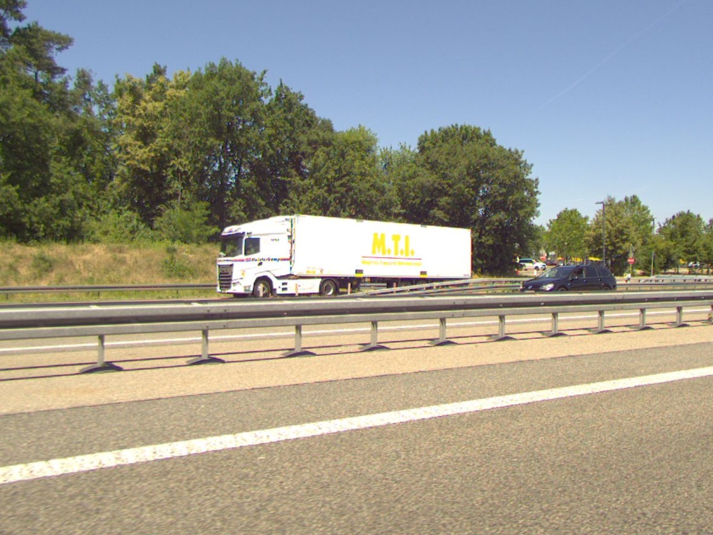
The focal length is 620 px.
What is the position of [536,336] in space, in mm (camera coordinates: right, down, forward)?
(2977, 1097, 10458)

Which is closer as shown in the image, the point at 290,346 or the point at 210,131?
the point at 290,346

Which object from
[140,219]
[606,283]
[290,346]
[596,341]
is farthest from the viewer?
[140,219]

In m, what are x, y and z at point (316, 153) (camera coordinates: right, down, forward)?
(-3.30, -8.86, 50.32)

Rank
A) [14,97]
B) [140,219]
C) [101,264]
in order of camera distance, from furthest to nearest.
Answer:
[140,219] → [14,97] → [101,264]

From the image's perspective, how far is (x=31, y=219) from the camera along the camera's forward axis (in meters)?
41.0

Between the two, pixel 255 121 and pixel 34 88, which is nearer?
pixel 34 88

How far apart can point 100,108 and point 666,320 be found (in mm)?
73272

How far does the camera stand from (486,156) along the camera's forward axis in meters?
56.9

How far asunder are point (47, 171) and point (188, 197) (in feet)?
41.2

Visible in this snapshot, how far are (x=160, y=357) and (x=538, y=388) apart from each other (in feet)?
15.1

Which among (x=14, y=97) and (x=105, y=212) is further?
(x=105, y=212)

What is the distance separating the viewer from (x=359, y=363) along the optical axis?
770 cm

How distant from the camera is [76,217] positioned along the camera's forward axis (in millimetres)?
45479

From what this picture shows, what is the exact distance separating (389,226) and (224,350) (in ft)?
91.6

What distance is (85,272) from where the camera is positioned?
32.8 m

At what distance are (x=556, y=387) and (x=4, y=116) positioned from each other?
4274cm

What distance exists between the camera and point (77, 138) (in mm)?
76229

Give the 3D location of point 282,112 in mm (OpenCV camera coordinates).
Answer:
(-6219, -12457, 51540)

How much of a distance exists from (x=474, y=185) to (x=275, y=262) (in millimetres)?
33516

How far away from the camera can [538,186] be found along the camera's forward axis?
63.7 m

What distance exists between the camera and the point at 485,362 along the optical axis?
7931 millimetres

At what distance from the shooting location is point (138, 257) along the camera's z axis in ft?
121
